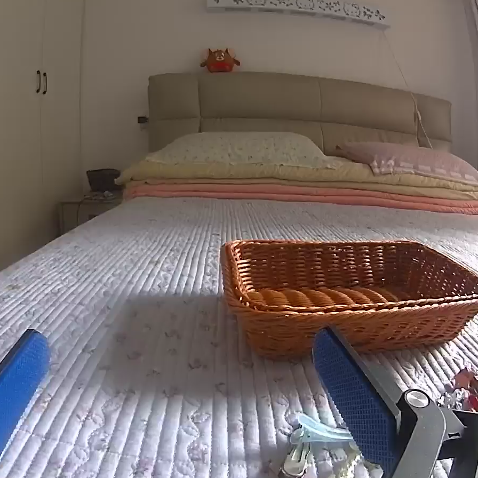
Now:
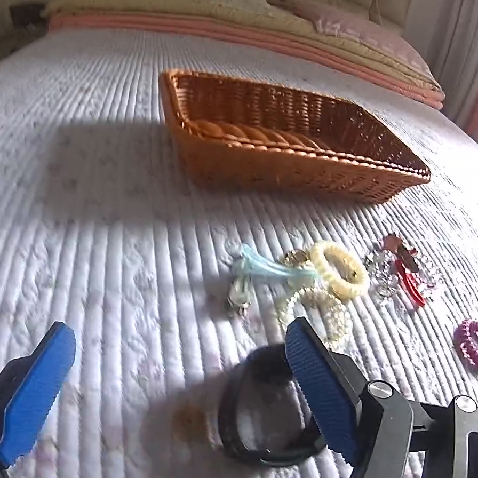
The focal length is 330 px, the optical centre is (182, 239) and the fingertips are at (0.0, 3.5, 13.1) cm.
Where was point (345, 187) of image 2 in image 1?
[411, 334]
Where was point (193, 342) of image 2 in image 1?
out of view
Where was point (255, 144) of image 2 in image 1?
[312, 310]
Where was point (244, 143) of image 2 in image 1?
[300, 312]
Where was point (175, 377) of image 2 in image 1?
out of view
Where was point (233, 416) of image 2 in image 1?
out of view
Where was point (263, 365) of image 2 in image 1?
out of view
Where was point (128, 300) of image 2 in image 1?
[179, 469]
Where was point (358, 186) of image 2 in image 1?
[425, 330]
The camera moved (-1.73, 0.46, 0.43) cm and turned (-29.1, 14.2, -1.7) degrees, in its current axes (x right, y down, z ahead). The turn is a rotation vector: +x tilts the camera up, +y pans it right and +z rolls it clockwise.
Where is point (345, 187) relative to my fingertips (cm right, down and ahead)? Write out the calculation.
In image 1: (411, 334)
Lens distortion: too large to triangulate
Depth: about 28.8 cm
Right of the camera: about 15.8 cm
Down from the camera: about -5.0 cm
Offset = (right, down, depth) - fingertips = (15.8, -5.0, 28.8) - (0.0, 3.5, 13.1) = (15.8, -8.5, 15.7) cm
Is that point where the fingertips would close? no
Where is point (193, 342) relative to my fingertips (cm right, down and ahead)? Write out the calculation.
In image 1: out of view, so can't triangulate
Depth: about 17.5 cm
Right of the camera: about 0.6 cm
Down from the camera: about 5.7 cm
Offset = (right, down, depth) - fingertips = (0.6, 5.7, 17.5) - (0.0, 3.5, 13.1) = (0.6, 2.2, 4.4) cm
Is that point where the fingertips would close? no
